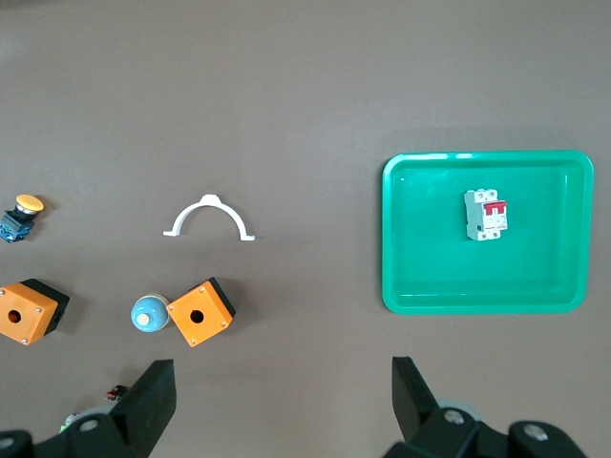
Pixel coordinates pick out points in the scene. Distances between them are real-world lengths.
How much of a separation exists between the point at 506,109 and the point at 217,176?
48.7cm

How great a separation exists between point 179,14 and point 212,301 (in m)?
0.466

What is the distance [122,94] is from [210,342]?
1.466 feet

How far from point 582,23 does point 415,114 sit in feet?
0.959

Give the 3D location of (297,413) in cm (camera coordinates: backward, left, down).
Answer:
(-66.5, 1.9, 33.1)

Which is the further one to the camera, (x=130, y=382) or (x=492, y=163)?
(x=130, y=382)

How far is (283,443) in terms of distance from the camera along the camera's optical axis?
67.2cm

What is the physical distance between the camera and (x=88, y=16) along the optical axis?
1.959ft

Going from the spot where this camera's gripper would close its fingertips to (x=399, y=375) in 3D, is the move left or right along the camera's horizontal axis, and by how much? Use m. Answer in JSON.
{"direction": "right", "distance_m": 0.044}

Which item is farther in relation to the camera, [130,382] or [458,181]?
[130,382]

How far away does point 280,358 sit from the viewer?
2.145 ft

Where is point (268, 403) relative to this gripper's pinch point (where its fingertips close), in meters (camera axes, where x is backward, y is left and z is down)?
(-0.500, 0.060, 0.252)

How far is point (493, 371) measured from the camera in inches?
25.42

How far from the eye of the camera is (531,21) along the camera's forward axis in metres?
0.580

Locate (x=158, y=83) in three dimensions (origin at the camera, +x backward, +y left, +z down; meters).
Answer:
(-0.606, 0.246, -0.243)

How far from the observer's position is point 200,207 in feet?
2.057

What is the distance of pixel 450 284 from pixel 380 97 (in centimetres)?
33.5

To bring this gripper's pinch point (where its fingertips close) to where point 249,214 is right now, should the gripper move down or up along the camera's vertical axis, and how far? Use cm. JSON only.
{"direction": "up", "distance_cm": 8.7}

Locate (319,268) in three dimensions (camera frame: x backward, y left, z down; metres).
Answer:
(-0.634, -0.020, 0.065)

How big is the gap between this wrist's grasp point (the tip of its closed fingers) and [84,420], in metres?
0.080

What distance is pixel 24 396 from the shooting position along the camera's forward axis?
0.675 metres

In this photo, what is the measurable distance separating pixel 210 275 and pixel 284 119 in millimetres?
292

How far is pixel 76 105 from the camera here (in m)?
0.613

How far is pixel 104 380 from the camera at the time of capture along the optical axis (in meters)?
0.667

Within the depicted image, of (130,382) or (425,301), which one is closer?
(425,301)
